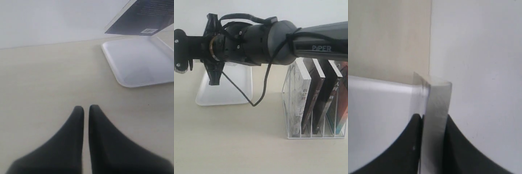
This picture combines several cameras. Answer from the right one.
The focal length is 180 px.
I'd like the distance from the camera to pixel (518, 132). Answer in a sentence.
Relative to the camera, pixel (518, 132) sits at a depth of 35.4 cm.

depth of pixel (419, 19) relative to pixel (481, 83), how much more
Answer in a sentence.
The additional distance from the camera to pixel (419, 19), beyond pixel (481, 83), is 9.2 cm.

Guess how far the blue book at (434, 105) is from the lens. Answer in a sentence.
The estimated depth of the blue book at (434, 105) from the camera is 9.1 cm.

